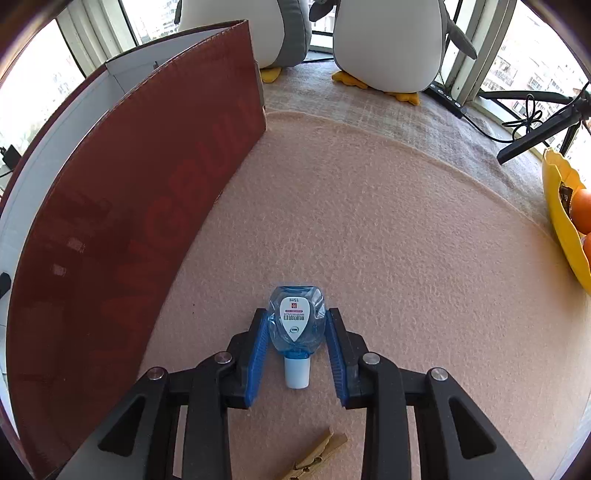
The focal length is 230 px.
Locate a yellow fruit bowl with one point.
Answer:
[565,229]

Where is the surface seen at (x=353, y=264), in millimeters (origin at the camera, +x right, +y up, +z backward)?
(34, -5, -136)

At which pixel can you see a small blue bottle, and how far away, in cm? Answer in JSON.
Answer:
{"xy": [296, 321], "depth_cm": 10.8}

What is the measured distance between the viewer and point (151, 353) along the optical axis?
0.391 feet

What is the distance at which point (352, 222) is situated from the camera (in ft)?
0.47

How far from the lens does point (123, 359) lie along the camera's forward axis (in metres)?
0.10

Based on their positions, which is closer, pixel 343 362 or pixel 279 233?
pixel 343 362

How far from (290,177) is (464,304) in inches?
6.08

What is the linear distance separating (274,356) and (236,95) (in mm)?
159

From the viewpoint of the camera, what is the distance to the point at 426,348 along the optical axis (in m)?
0.12

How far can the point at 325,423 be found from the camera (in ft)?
0.35

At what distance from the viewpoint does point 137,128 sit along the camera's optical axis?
6.5 centimetres

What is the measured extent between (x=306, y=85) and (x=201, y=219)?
0.19 meters

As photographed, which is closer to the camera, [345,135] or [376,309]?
[376,309]

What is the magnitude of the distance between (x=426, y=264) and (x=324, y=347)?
0.280ft

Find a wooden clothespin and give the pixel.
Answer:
(314, 458)

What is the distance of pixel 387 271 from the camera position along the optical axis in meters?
0.13

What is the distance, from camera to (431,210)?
147 mm

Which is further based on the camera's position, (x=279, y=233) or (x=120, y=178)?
(x=279, y=233)

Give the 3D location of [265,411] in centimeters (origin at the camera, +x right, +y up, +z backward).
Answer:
(-1.8, -9.0, -10.9)
